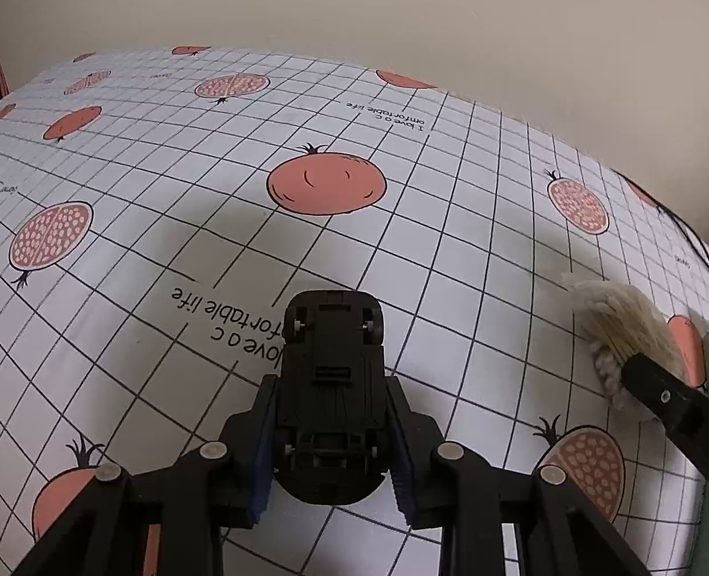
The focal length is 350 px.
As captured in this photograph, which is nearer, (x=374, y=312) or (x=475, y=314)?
(x=374, y=312)

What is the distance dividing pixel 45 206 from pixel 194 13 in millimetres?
398

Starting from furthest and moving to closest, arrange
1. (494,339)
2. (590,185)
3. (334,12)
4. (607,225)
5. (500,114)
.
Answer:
(334,12)
(500,114)
(590,185)
(607,225)
(494,339)

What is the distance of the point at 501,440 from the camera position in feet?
0.414

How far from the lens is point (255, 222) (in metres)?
0.177

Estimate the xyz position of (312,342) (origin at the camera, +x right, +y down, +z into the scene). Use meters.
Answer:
(-0.014, 0.018, 0.114)

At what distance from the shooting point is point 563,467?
0.120 metres

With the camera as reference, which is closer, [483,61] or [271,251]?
[271,251]

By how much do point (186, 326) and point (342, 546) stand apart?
10.9cm

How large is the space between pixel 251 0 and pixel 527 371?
517mm

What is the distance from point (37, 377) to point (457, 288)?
0.211 metres

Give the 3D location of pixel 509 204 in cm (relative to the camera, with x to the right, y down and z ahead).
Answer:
(10.5, -5.6, 21.5)

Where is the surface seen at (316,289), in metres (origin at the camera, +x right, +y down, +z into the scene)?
(-0.017, 0.001, 0.157)

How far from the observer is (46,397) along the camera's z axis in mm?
105

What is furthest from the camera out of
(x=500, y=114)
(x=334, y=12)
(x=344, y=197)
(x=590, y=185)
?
(x=334, y=12)

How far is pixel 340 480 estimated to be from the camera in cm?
8.9

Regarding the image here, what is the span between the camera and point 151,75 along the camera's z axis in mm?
300

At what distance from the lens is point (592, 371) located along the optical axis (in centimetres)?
15.0

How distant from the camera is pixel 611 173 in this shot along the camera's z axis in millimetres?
285

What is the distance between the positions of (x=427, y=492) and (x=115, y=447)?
0.116 meters

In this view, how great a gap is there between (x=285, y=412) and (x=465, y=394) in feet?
0.257

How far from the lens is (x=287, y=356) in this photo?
11.1 centimetres

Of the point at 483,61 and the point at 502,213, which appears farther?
the point at 483,61
